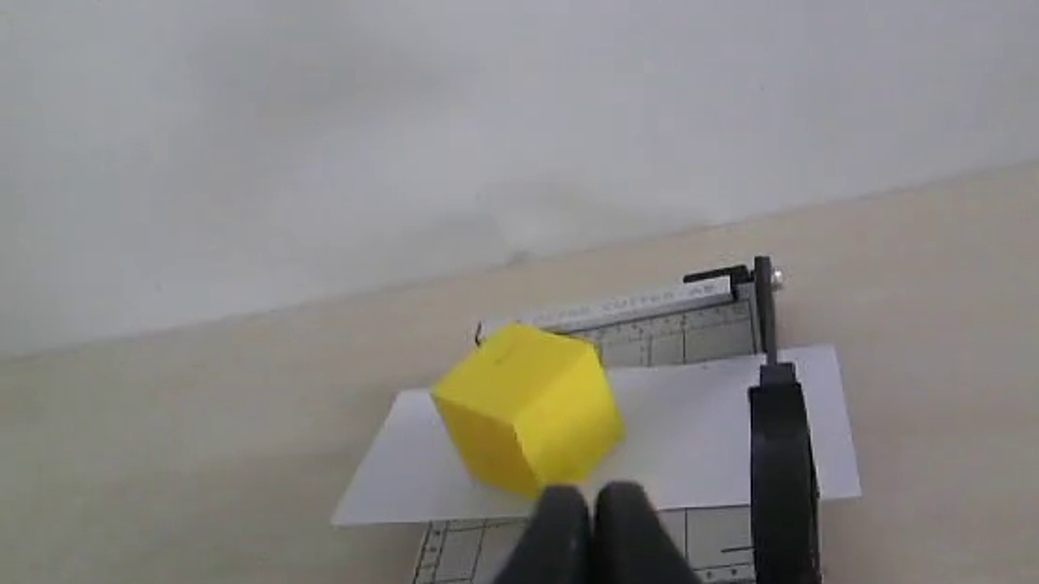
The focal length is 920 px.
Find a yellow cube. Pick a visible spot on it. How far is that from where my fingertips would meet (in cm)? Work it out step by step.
Where the fingertips would meet: pixel (592, 548), depth ≈ 12.0 cm
Yellow cube: pixel (530, 416), depth ≈ 42.5 cm
Forward = object depth - fingertip depth = 42.5 - 12.0 = 30.5 cm
Right of the fingertips ≈ -3.0 cm
Down from the fingertips ≈ 2.0 cm
Total distance = √(forward² + right² + down²) = √(30.5² + (-3.0)² + 2.0²) = 30.7 cm
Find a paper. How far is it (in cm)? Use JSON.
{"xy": [684, 446], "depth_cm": 46.3}
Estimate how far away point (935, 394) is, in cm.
49.7
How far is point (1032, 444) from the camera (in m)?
0.45
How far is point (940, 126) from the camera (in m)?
0.64
